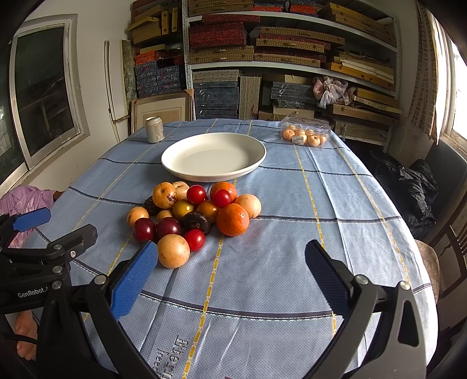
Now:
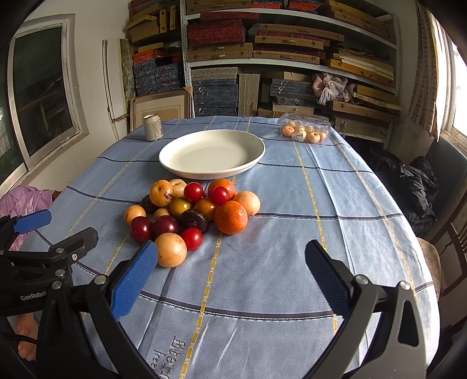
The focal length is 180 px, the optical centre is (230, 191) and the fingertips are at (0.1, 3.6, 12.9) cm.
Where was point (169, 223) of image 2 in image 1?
[172, 224]
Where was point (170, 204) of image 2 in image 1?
[173, 206]
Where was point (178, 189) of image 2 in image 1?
[181, 191]
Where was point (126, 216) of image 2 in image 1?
[129, 218]
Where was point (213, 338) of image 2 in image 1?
[215, 337]
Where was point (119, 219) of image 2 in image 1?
[122, 220]
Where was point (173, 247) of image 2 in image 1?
[176, 248]
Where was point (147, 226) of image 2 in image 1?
[150, 228]
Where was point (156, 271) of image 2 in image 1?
[158, 272]
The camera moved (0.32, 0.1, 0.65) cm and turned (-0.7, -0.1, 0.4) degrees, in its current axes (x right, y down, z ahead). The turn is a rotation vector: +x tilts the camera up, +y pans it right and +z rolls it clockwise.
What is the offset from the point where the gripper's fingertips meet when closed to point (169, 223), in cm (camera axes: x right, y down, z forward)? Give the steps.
Same point in image 1: (172, 224)
Lens distortion: small
With the camera's turn undone = (172, 224) rotated by (0.7, 0.1, -0.4) degrees = (173, 222)
Disparity in x = 173 − 169 = 4 px, too small to triangulate
Estimated depth ≈ 24.2 cm
Right of the camera ≈ -8.6 cm
Down from the camera ≈ 4.5 cm
Offset = (right, down, depth) − fingertips = (-8.6, 4.5, 24.2) − (0.1, 3.6, 12.9) = (-8.7, 0.9, 11.3) cm
Between the fingers? no
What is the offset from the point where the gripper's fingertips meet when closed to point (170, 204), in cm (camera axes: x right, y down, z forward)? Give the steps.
Same point in image 1: (173, 206)
Lens distortion: small
With the camera's turn undone = (173, 206) rotated by (0.7, 0.1, -0.4) degrees = (173, 204)
Disparity in x = 173 − 170 = 3 px, too small to triangulate
Estimated depth ≈ 27.8 cm
Right of the camera ≈ -9.7 cm
Down from the camera ≈ 2.0 cm
Offset = (right, down, depth) − fingertips = (-9.7, 2.0, 27.8) − (0.1, 3.6, 12.9) = (-9.8, -1.6, 14.9) cm
Between the fingers? no
